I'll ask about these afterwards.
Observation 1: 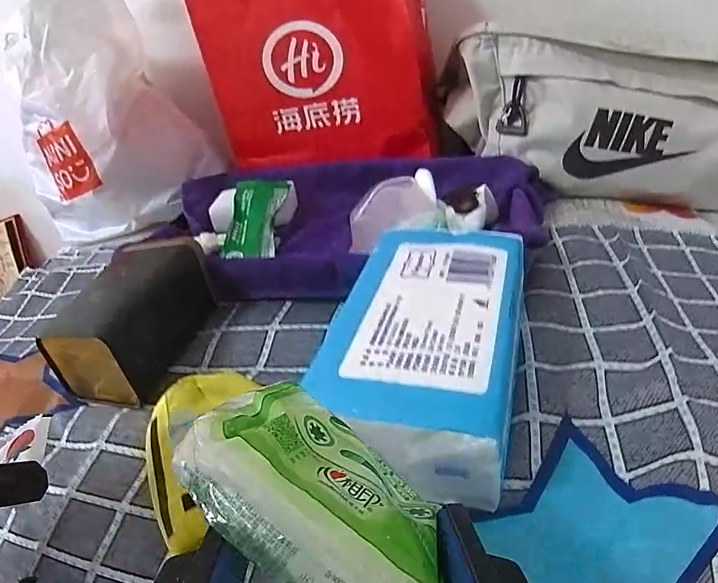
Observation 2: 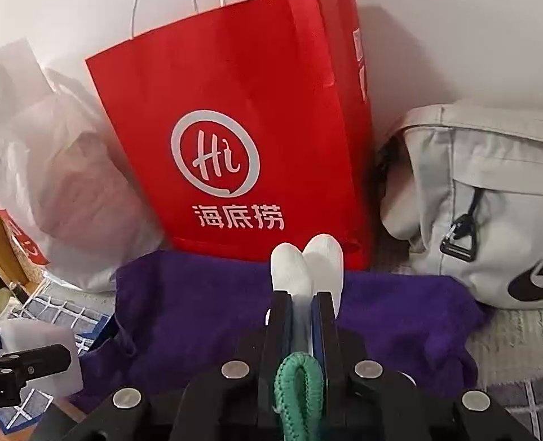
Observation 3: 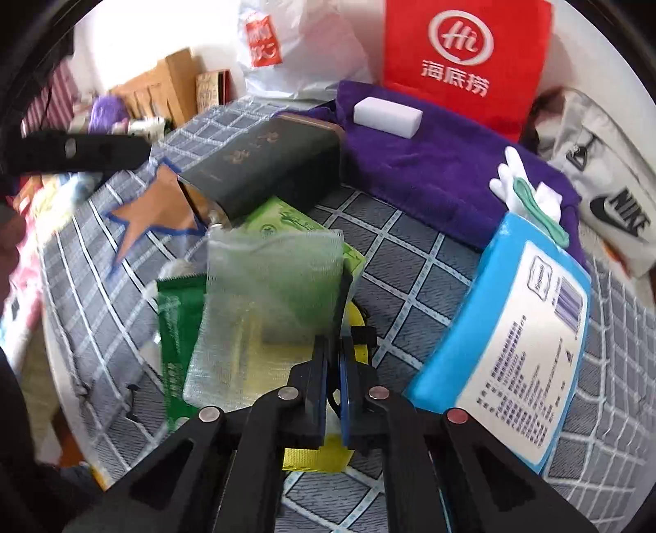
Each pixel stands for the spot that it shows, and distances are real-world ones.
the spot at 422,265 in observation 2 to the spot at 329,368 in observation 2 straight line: 246 millimeters
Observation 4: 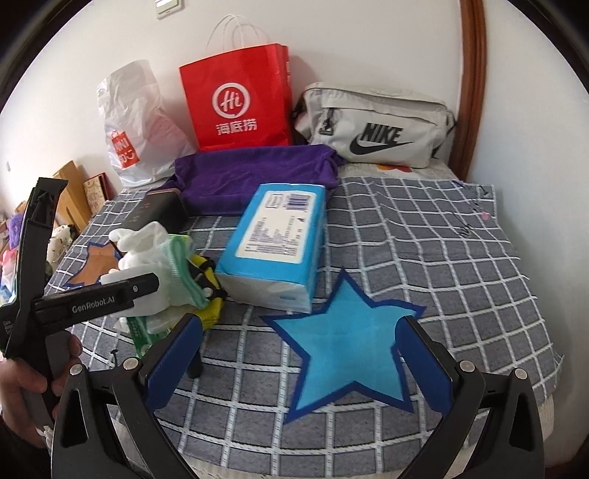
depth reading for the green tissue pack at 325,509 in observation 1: 91 millimeters
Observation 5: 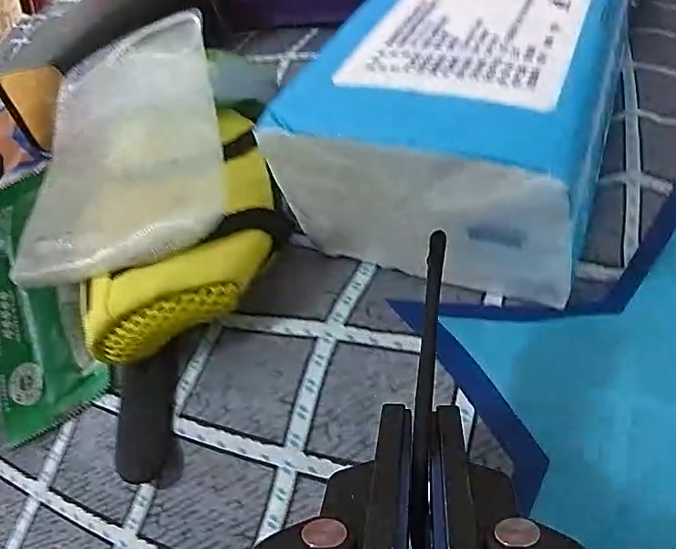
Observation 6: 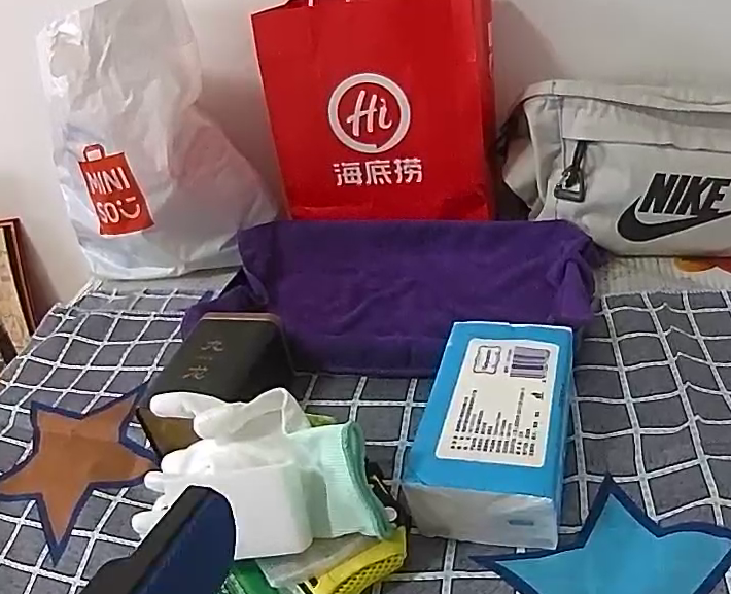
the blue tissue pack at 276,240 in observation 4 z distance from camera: 225 millimeters
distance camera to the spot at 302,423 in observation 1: 110 millimeters
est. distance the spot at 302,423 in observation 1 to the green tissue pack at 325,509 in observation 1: 24 millimeters
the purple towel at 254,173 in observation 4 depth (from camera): 441 millimeters
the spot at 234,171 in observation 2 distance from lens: 295 millimeters
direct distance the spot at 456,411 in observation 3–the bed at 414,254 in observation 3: 140 millimeters
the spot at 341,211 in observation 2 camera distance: 288 millimeters
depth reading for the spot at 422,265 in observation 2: 293 millimeters
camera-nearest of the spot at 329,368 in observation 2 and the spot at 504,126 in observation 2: the spot at 329,368 in observation 2
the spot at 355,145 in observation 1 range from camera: 520 millimeters
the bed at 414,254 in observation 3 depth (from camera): 189 millimeters
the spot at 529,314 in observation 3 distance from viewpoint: 101 millimeters
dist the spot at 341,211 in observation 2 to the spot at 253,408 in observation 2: 232 millimeters
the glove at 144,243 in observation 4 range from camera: 209 millimeters
